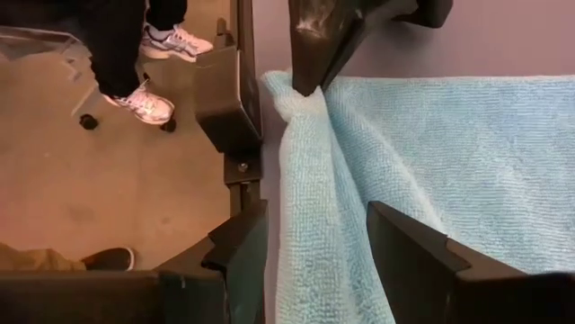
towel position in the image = x=422, y=154
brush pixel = Can't see any brush
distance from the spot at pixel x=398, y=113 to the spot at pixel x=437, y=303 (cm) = 15.5
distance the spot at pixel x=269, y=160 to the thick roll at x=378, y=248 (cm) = Not in view
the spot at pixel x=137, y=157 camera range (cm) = 104.4
